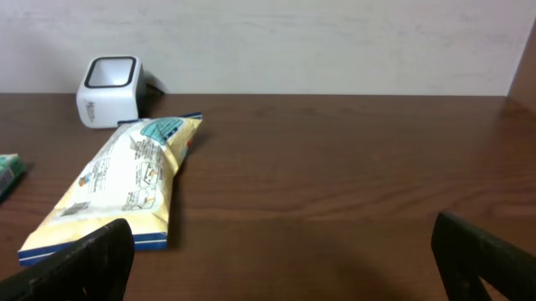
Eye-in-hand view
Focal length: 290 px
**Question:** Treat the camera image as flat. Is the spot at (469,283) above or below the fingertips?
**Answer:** below

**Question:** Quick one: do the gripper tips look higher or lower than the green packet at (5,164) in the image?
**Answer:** lower

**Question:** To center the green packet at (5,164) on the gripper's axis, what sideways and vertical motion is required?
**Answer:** 32.4 centimeters left, then 10.1 centimeters down

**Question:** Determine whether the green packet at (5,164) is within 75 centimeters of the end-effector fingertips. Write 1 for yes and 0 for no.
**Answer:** 1

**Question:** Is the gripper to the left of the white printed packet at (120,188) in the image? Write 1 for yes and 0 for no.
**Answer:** 0

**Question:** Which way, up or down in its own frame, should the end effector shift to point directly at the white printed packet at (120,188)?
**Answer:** down

